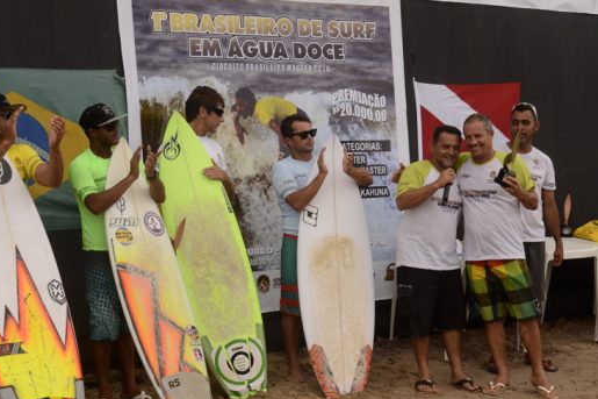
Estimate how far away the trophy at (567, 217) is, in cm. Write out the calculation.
Endpoints: (566, 193), (567, 236)
Physical size: about 31.0 cm
Size in the image = sqrt((567 - 566)^2 + (236 - 193)^2) = 43 px
Focal length: about 880 px
Distance = focal length * physical size / size in the image = 880 * 31.0 / 43 = 634.4 cm
